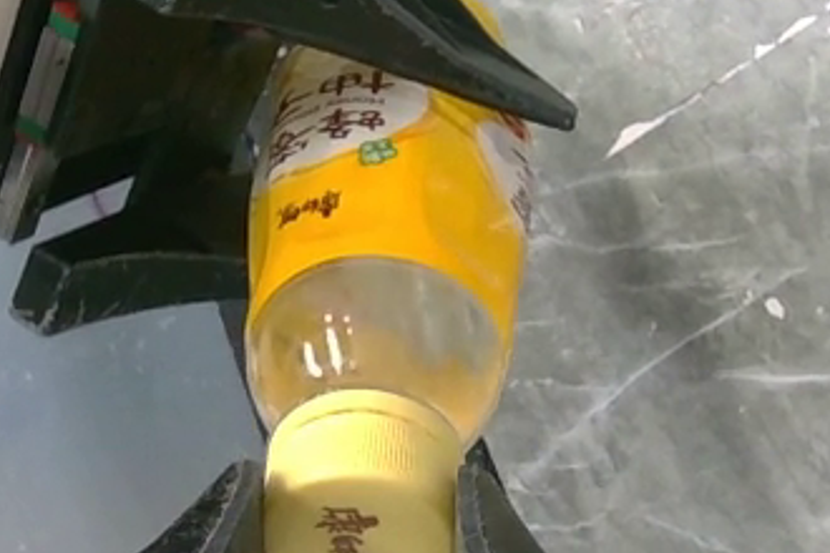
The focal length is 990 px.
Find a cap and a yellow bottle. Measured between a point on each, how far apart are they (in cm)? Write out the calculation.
Cap: pixel (363, 463), depth ≈ 13.8 cm
Yellow bottle: pixel (391, 187), depth ≈ 19.4 cm
Offset in the image plane ≈ 4.9 cm
Depth offset = 19.4 - 13.8 = 5.6 cm
Distance = √(offset in the image plane² + depth offset²) = √(4.9² + 5.6²) = 7.4 cm
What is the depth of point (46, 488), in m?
0.625
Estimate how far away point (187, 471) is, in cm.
53.9
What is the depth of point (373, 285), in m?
0.178
